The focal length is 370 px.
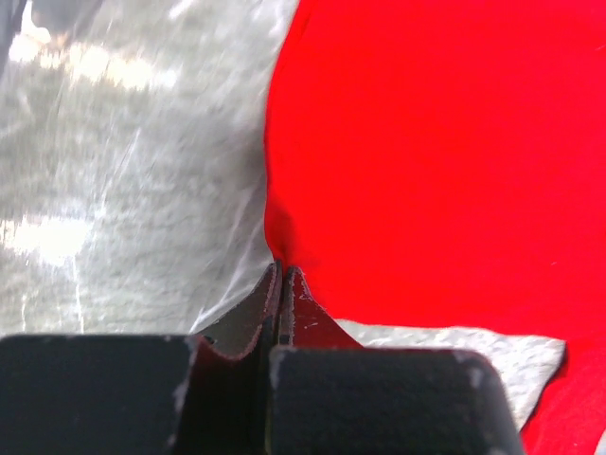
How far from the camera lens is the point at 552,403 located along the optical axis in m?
0.377

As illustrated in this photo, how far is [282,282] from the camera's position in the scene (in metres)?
0.124

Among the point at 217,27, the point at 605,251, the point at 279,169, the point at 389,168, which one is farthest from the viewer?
the point at 605,251

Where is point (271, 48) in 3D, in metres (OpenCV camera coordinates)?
(-0.015, -0.089, 0.181)

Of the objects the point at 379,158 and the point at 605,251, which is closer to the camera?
the point at 379,158

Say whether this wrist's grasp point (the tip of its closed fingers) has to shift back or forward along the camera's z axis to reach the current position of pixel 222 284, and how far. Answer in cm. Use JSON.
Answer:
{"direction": "forward", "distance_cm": 5.6}

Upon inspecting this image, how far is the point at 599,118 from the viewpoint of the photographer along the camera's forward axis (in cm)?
27.8

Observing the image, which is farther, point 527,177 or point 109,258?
point 527,177

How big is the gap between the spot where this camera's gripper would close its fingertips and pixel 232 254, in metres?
0.063

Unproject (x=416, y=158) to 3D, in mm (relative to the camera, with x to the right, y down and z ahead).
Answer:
(71, -44, 229)

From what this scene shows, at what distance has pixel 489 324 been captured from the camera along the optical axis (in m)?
0.303

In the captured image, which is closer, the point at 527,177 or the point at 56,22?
the point at 56,22

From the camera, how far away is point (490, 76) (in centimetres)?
23.2

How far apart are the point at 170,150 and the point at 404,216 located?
14.6 cm

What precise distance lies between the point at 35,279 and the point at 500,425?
0.197m

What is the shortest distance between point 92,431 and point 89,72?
168mm

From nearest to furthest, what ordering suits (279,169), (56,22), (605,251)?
(56,22) < (279,169) < (605,251)

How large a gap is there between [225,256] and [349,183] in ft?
0.270

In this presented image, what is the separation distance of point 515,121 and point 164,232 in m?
0.236

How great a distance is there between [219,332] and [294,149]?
0.447 ft

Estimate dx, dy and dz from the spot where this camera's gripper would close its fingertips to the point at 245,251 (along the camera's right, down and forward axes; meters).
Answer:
(-0.025, -0.006, 0.056)

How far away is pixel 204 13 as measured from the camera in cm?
16.6

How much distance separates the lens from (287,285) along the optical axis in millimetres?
121

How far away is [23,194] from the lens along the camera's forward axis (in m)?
0.158

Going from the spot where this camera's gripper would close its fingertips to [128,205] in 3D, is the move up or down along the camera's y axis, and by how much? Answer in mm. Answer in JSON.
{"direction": "up", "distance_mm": 29}

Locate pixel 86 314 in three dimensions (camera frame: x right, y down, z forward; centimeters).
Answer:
(-10.7, 4.2, 18.2)

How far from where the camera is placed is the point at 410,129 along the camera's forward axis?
0.221 m
